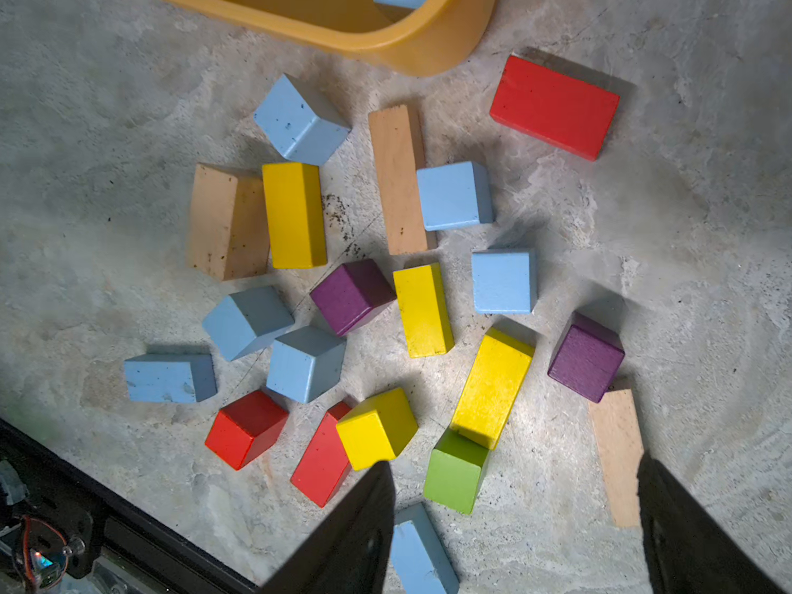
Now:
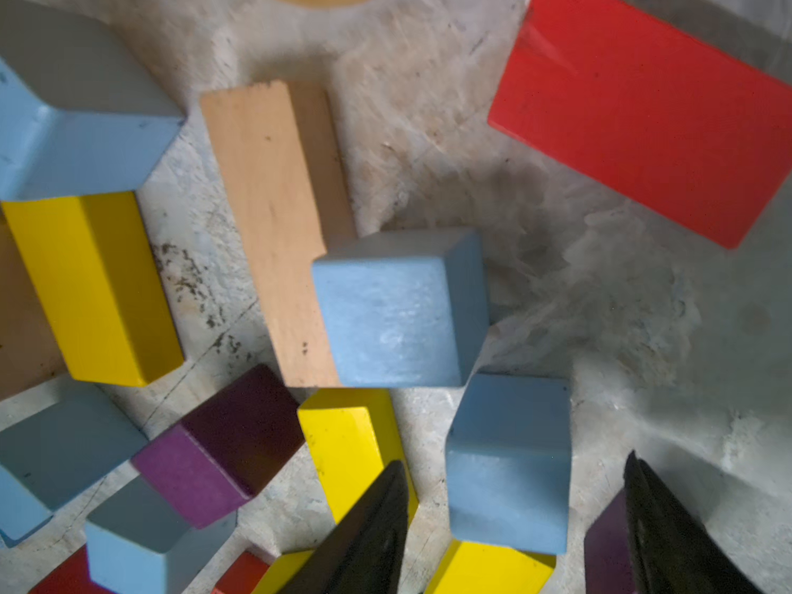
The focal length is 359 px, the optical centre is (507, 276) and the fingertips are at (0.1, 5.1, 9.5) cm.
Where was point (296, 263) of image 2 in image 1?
[402, 187]
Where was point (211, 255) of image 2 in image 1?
[352, 198]
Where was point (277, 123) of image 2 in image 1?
[401, 122]
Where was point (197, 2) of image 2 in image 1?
[364, 80]
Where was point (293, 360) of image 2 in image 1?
[395, 239]
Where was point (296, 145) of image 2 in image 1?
[408, 131]
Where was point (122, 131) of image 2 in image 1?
[331, 131]
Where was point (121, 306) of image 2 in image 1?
[309, 221]
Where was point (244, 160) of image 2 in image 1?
[383, 139]
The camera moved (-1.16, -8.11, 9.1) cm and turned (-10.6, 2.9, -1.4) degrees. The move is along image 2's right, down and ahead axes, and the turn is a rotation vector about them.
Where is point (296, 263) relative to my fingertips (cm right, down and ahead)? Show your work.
Match in image 1: (402, 187)
Lens distortion: small
Corrected for the turn = (402, 187) rotated by (10.6, -2.9, 1.4) degrees = (377, 107)
Parallax in y = 107 - 263 = -156 px
Pixels from centre = 107 - 276 = -169 px
Depth = (focal length * move down - pixels from centre * move ahead) / parallax = (359 * (-8.11) - (-169) * 9.1) / (-156) = (-2911.49 - (-1537.9)) / (-156) = -1373.59 / (-156) = 8.8 cm
Right of the camera = (x - centre x) * depth / focal length = (296 - 507) * 8.8 / 359 = -5.2 cm
Down from the camera = (y - centre y) * depth / focal length = (263 - 276) * 8.8 / 359 = -0.3 cm
Offset = (right, down, depth) - fingertips = (-5.2, -0.3, 8.8) - (0.1, 5.1, 9.5) = (-5.3, -5.4, -0.7) cm
If I closed now, would that point be between the fingertips? no
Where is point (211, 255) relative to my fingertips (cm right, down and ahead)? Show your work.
Match in image 1: (352, 198)
Lens distortion: small
Corrected for the turn = (352, 198) rotated by (10.6, -2.9, 1.4) degrees = (322, 117)
Parallax in y = 117 - 255 = -138 px
Pixels from centre = 117 - 276 = -159 px
Depth = (focal length * move down - pixels from centre * move ahead) / parallax = (359 * (-8.11) - (-159) * 9.1) / (-138) = (-2911.49 - (-1446.9)) / (-138) = -1464.59 / (-138) = 10.6 cm
Right of the camera = (x - centre x) * depth / focal length = (211 - 507) * 10.6 / 359 = -8.7 cm
Down from the camera = (y - centre y) * depth / focal length = (255 - 276) * 10.6 / 359 = -0.6 cm
Offset = (right, down, depth) - fingertips = (-8.7, -0.6, 10.6) - (0.1, 5.1, 9.5) = (-8.8, -5.7, 1.1) cm
If I closed now, would that point be between the fingertips? no
